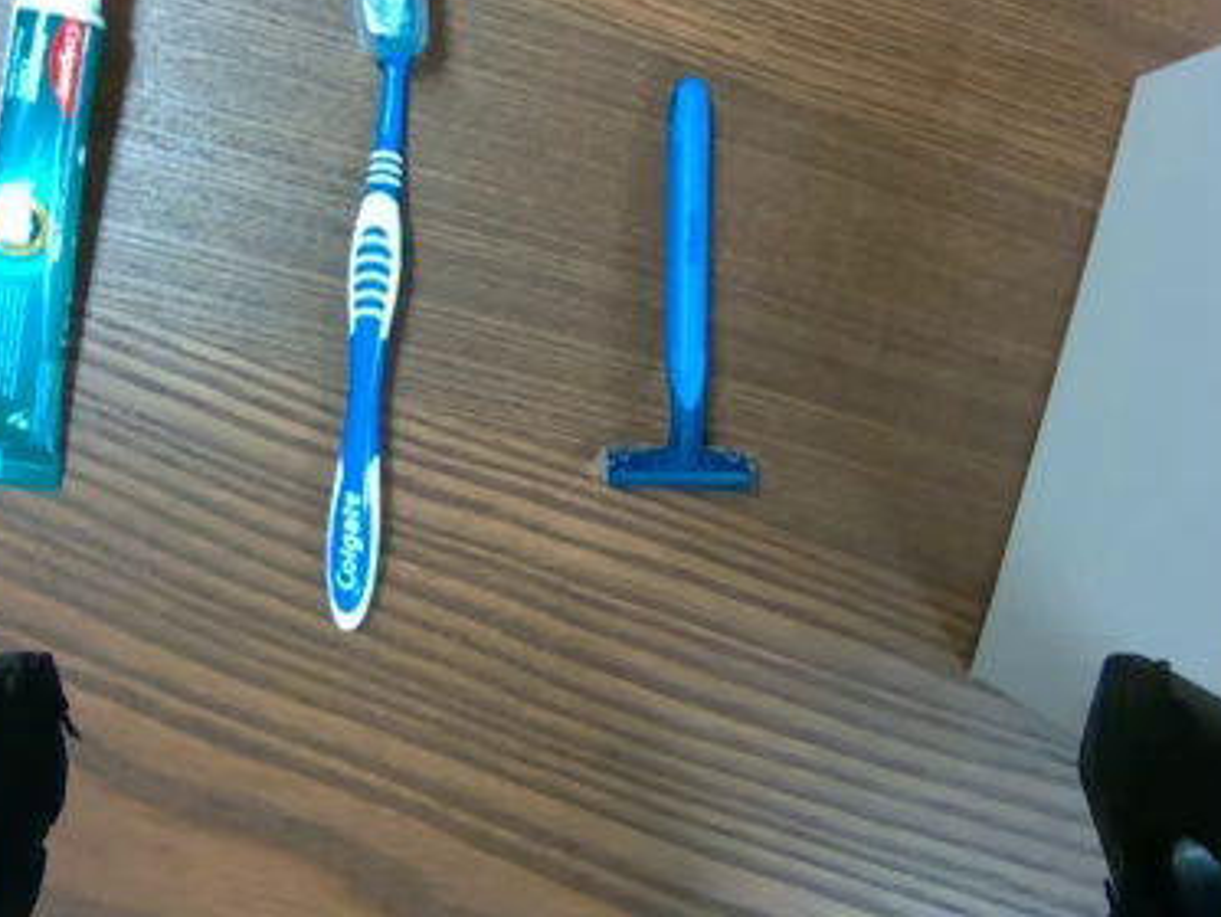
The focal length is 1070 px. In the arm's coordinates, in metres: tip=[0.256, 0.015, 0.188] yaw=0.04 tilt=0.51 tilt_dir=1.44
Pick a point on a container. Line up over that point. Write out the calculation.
Container: pixel (1170, 361)
Going straight down, the gripper lands at: (510, 485)
Error right in the picture ≈ 0.160 m
Error up in the picture ≈ 0.035 m
Picture right, in the arm's axes = (cos(yaw), sin(yaw)) = (cos(0.04), sin(0.04)) = (0.999, 0.040)
Picture up, in the arm's axes = (-sin(yaw), cos(yaw)) = (-0.040, 0.999)
Move = error right · picture right + error up · picture up = 0.160 · (0.999, 0.040) + 0.035 · (-0.040, 0.999) = (0.158, 0.041) m
Goal = tip + move = (0.256, 0.015) + (0.158, 0.041) = (0.414, 0.056) m
Length of the move = √(0.158² + 0.041²) = 0.163 m
Lined up before the move (within 0.02 m)? 0.163 ≥ 0.02, so no
